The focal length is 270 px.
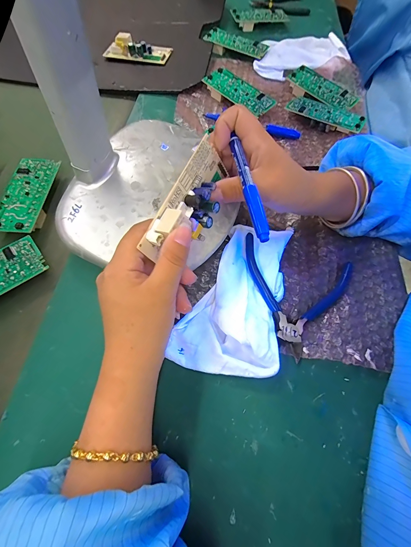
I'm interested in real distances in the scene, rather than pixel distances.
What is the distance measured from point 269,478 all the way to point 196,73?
1.680ft

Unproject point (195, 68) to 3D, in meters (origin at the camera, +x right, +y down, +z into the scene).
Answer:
(-0.016, -0.323, 0.416)

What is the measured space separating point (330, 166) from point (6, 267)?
354 mm

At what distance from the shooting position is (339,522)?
186 mm

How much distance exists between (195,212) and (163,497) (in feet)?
0.606

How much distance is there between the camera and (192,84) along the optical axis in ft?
1.326

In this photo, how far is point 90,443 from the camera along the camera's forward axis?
0.154 metres

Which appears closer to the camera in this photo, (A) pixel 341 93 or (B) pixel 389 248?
(B) pixel 389 248

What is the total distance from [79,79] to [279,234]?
0.214m

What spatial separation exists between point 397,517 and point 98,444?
179 millimetres

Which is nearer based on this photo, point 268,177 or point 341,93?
point 268,177

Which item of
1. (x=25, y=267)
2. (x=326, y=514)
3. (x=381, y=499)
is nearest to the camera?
(x=381, y=499)

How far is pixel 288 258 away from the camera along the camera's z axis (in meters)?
0.284

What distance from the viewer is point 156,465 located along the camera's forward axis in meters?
0.180

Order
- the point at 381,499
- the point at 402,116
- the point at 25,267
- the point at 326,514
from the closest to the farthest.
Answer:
1. the point at 381,499
2. the point at 326,514
3. the point at 25,267
4. the point at 402,116

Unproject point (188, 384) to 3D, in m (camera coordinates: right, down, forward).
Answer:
(-0.014, 0.092, 0.220)

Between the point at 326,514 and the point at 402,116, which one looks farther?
the point at 402,116

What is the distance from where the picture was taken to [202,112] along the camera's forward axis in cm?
39.0

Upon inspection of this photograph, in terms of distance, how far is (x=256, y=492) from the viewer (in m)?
0.190

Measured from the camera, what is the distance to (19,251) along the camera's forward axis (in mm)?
262

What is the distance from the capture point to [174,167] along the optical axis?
269 mm

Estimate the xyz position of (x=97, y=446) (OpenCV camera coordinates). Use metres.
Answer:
(-0.062, 0.099, 0.152)

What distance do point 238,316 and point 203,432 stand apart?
0.094 metres
